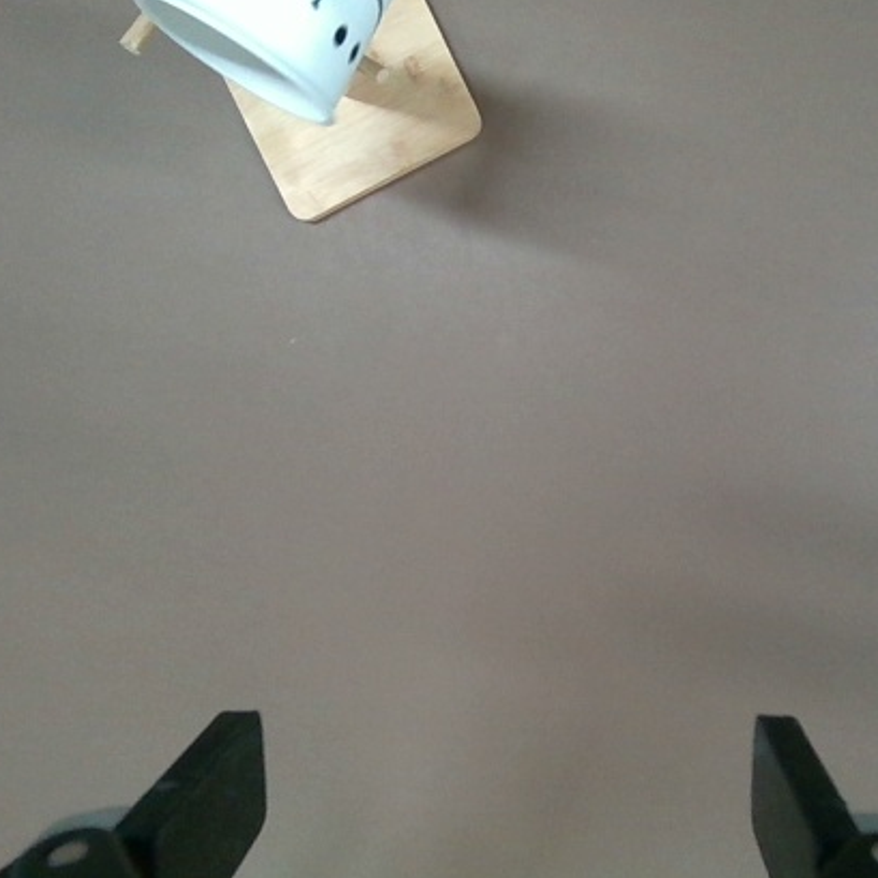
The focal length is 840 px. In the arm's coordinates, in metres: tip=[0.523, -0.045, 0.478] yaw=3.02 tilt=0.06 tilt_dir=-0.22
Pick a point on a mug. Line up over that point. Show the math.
Mug: at (280, 11)
Spot straight below the gripper: (583, 473)
Gap right in the image ≈ -0.109 m
Gap up in the image ≈ 0.224 m
Image right, in the arm's axes = (cos(yaw), sin(yaw)) = (cos(3.02), sin(3.02)) = (-0.993, 0.121)
Image up, in the arm's axes = (-sin(yaw), cos(yaw)) = (-0.121, -0.993)
Move = gap right · image right + gap up · image up = -0.109 · (-0.993, 0.121) + 0.224 · (-0.121, -0.993) = (0.081, -0.236) m
New position = tip + move = (0.523, -0.045) + (0.081, -0.236) = (0.604, -0.281) m
Length of the move = √(0.081² + (-0.236)²) = 0.250 m
Lined up already (within 0.02 m)? 0.250 ≥ 0.02, so no
